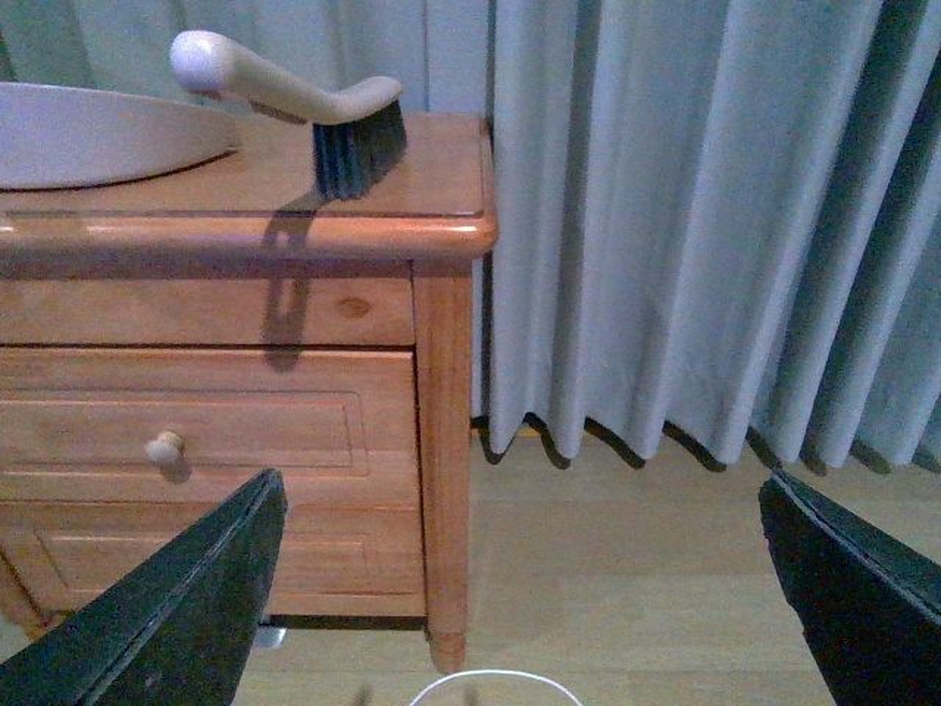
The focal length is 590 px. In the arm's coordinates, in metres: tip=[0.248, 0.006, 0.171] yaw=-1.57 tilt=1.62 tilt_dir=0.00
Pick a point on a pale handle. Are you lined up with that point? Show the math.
Pale handle: at (165, 452)
Spot straight below the gripper: below the picture
Gap right in the picture: about -0.241 m
Gap up in the picture: about 0.273 m
Picture right, in the arm's axes = (cos(yaw), sin(yaw)) = (cos(-1.57), sin(-1.57)) = (0.001, -1.000)
Picture up, in the arm's axes = (-sin(yaw), cos(yaw)) = (1.000, 0.001)
Move = gap right * picture right + gap up * picture up = -0.241 * (0.001, -1.000) + 0.273 * (1.000, 0.001) = (0.273, 0.241) m
Goal = tip + move = (0.248, 0.006) + (0.273, 0.241) = (0.521, 0.247) m
Length of the move = sqrt(0.273^2 + 0.241^2) = 0.364 m
Lined up (within 0.02 m)? 0.364 >= 0.02, so no
